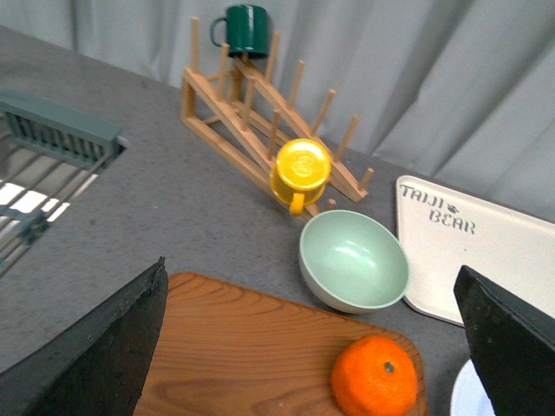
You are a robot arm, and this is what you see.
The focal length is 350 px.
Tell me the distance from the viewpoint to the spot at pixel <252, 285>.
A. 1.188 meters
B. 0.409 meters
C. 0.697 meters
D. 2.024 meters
B
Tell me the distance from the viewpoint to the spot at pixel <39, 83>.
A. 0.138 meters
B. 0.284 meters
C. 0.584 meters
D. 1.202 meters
C
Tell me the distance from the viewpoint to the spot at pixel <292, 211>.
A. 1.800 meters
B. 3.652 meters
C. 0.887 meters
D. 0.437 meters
D
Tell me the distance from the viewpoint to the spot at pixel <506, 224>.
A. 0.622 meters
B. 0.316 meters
A
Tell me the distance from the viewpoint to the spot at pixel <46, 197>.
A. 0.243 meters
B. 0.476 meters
B
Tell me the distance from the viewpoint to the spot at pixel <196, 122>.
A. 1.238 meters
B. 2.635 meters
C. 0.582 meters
C
